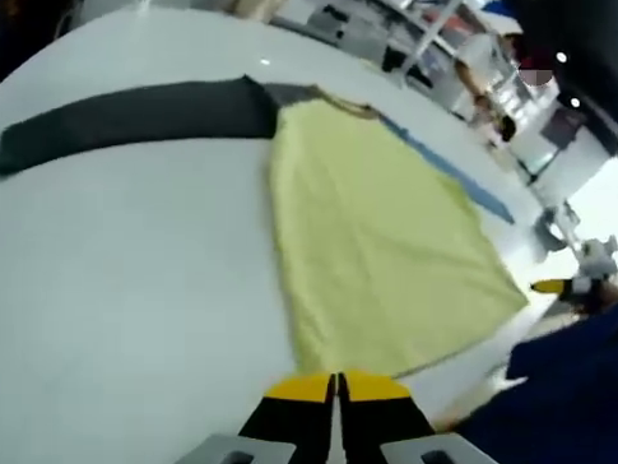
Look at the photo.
For the log: distance between pixel (496, 244) and the white worktop located at (111, 316)? -> 52.8 cm
Along the viewing direction, how far away is the white worktop located at (111, 316)? -> 11.3 cm
Tell me the distance from the viewpoint to the garment located at (379, 245). -> 23.7 cm
Quick one: how much further out is pixel (496, 244) than pixel (301, 389)? -> 31.6 cm
Let me know the depth of pixel (426, 72). -> 277.0 cm
